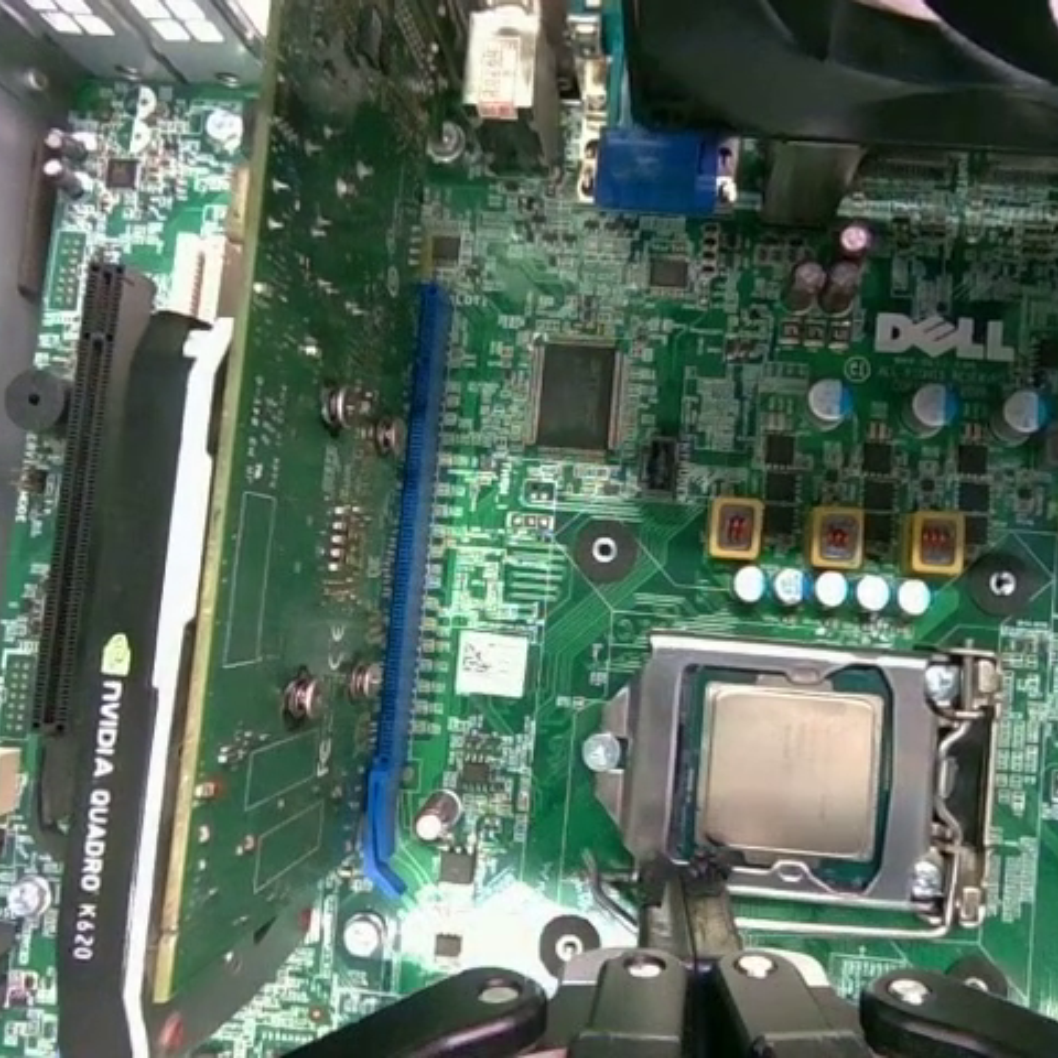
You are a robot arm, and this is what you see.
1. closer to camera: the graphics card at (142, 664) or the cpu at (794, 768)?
The graphics card is nearer the lens.
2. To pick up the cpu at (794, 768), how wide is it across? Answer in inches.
I'd say 1.2 in.
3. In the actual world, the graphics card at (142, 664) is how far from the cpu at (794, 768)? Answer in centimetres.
Roughly 10.8 cm in a straight line.
